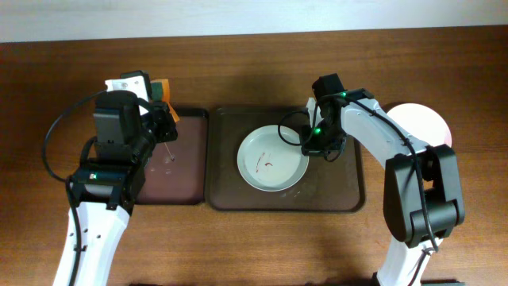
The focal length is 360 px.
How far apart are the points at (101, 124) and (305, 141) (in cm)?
46.2
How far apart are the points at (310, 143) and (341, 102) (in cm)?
18.3
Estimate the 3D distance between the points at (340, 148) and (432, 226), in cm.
36.1
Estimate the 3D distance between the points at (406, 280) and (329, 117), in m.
0.312
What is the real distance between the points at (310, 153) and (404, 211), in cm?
35.4
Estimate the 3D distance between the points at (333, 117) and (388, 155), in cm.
17.5
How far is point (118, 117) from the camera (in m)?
0.487
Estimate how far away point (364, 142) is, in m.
0.616
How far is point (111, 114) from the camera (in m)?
0.486
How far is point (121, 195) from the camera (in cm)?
47.4
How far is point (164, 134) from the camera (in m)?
0.643
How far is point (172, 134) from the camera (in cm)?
64.2
